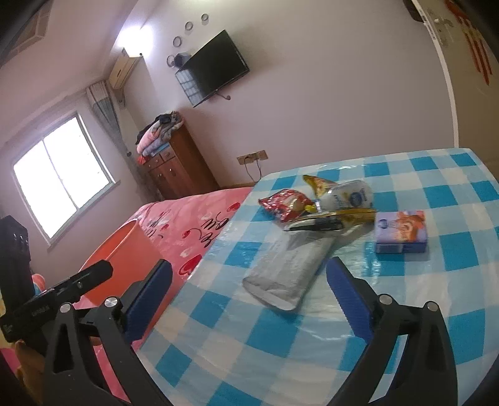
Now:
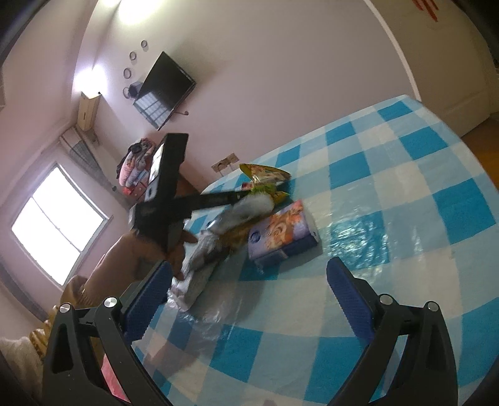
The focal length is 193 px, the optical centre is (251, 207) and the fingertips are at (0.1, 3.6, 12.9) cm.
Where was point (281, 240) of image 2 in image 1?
[406, 237]
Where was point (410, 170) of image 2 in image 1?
[481, 208]
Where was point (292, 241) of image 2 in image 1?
[414, 242]
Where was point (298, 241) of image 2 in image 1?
[418, 244]
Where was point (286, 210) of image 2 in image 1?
[412, 213]
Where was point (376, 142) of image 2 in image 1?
[456, 181]
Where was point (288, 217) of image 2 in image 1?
[414, 220]
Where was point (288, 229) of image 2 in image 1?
[413, 230]
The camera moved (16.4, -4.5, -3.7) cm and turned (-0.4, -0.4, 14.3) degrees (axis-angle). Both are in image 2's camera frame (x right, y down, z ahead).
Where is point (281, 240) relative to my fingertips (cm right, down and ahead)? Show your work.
Same point in image 1: (406, 237)
Lens distortion: too large to triangulate
Depth by eye ~ 19.5 cm
Right of the camera ~ 3.2 cm
Down from the camera ~ 3.5 cm
Offset = (right, down, depth) - fingertips = (3.2, 3.5, 19.5) - (0.1, 3.6, 12.9) = (3.1, -0.1, 6.6) cm
Would the fingertips close on that exact spot? no
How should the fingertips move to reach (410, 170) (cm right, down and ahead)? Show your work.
Same point in image 1: (481, 208)
Lens distortion: too large to triangulate
Depth by eye ~ 15.5 cm
Right of the camera ~ 17.6 cm
Down from the camera ~ -4.0 cm
Offset = (right, down, depth) - fingertips = (17.6, -4.0, 15.5) - (0.1, 3.6, 12.9) = (17.5, -7.6, 2.6) cm
Would the fingertips close on that exact spot? no
